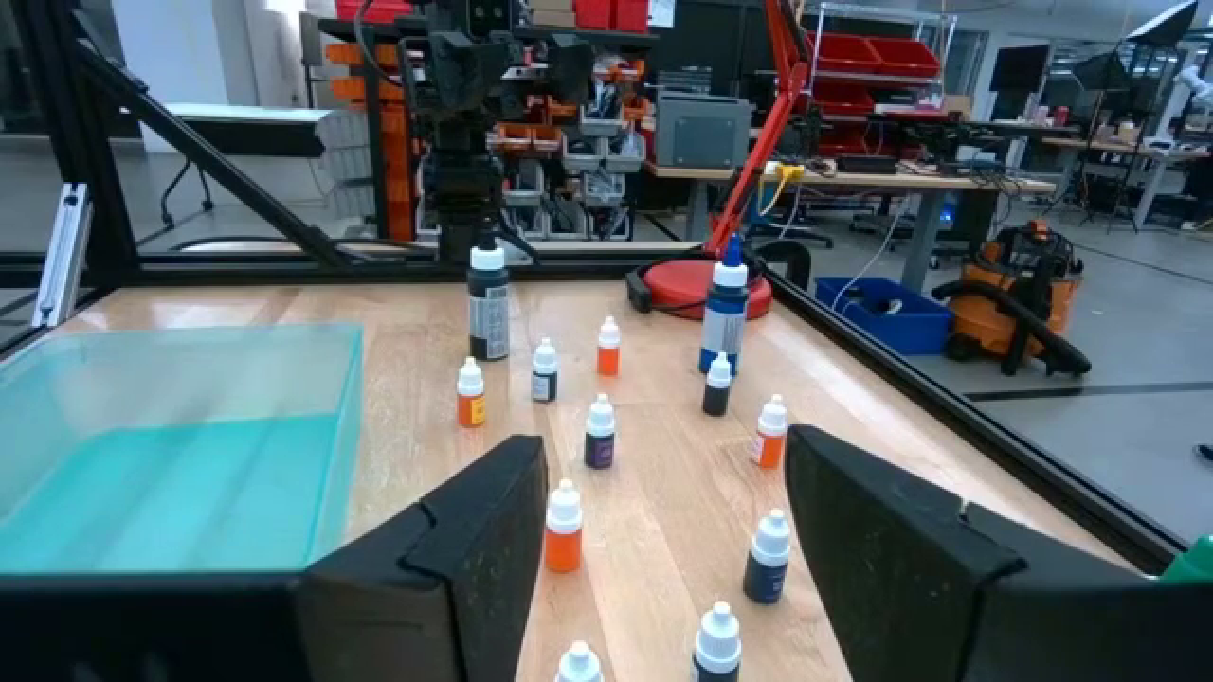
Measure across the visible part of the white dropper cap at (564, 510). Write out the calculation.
True size ≈ 2.6 cm
Edges: (564, 480), (564, 533)
Size in the image = 533 - 480 = 53 px
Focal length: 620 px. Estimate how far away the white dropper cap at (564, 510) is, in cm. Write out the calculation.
Depth = focal length · true size / size in the image = 620 · 2.6 / 53 = 30.4 cm
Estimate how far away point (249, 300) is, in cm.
63.7
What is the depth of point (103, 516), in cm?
32.9
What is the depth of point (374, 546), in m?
0.06
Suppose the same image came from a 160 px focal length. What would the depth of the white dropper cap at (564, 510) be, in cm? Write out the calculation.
Depth = focal length · true size / size in the image = 160 · 2.6 / 53 = 7.8 cm
